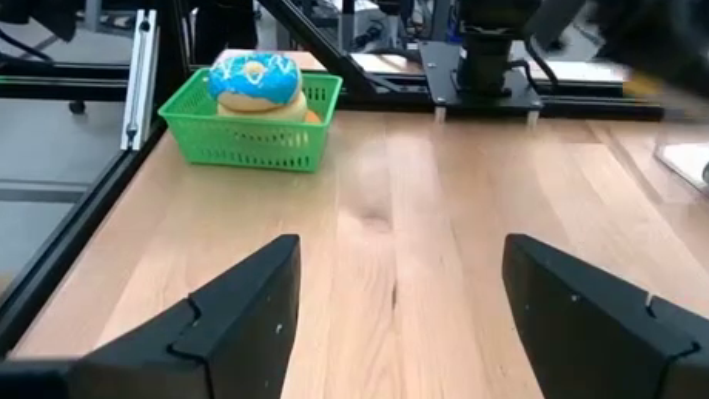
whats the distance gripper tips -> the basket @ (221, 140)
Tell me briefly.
Approximately 358 mm.
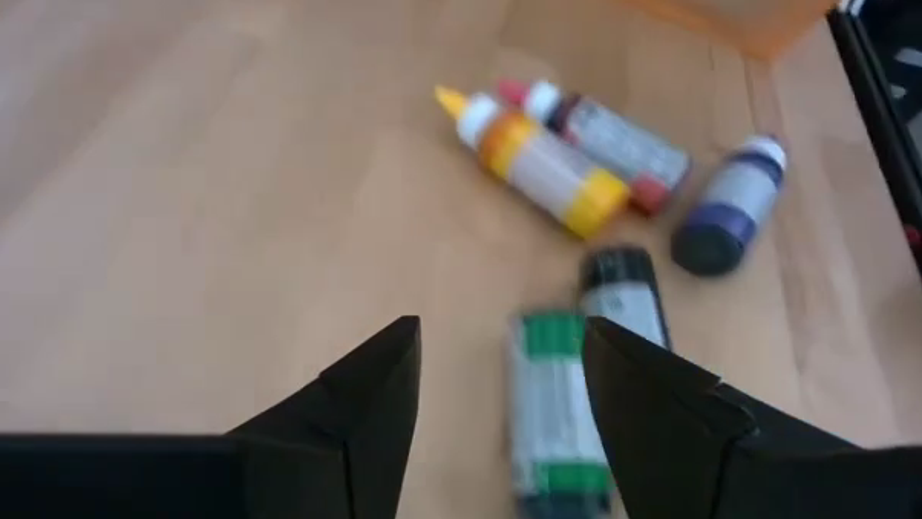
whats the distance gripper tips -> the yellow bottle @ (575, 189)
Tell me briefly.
Approximately 157 mm.
